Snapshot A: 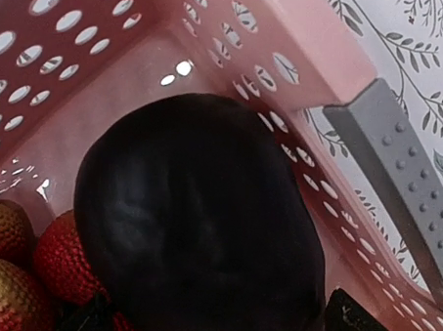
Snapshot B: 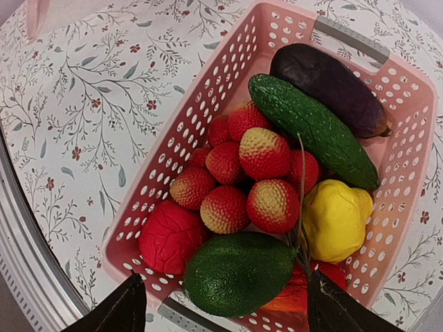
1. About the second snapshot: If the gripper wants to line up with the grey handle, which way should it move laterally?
right
